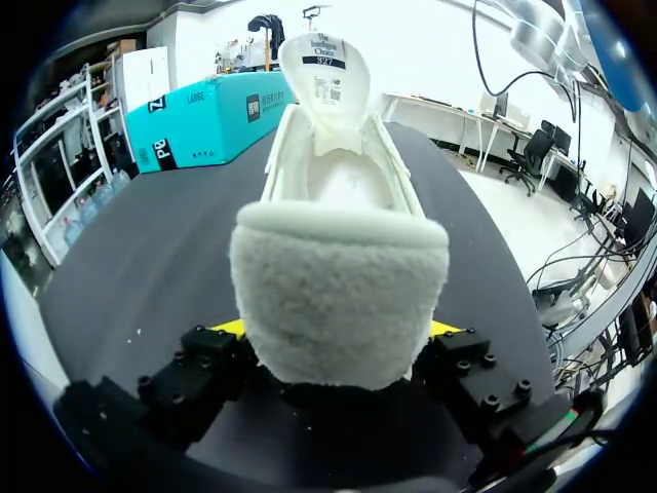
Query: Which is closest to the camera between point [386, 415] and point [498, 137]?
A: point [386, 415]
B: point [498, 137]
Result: A: point [386, 415]
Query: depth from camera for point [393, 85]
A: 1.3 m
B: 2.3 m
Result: B: 2.3 m
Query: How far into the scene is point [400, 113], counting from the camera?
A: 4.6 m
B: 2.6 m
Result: B: 2.6 m
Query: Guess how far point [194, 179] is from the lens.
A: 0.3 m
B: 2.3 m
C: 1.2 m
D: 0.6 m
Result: A: 0.3 m
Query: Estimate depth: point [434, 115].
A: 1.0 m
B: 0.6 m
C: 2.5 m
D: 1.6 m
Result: C: 2.5 m
